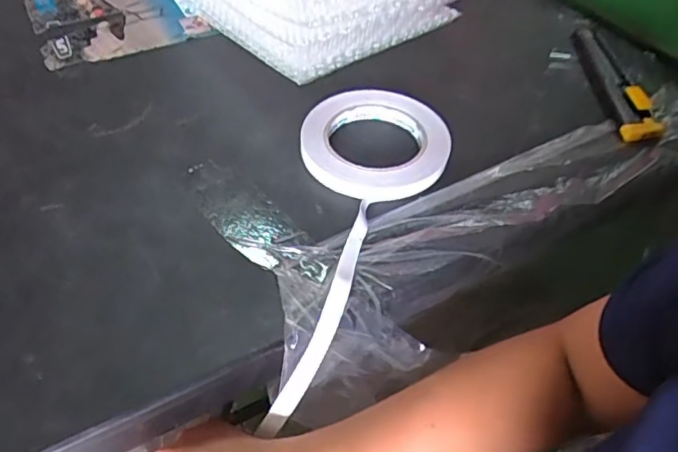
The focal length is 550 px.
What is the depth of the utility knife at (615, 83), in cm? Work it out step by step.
Edge pixels: (581, 24), (649, 140)
Actual span parallel to the image plane: about 12.1 cm
Span in pixels = sqrt((649 - 581)^2 + (140 - 24)^2) = 134 px
Depth = focal length * actual span / span in pixels = 550 * 12.1 / 134 = 49.7 cm
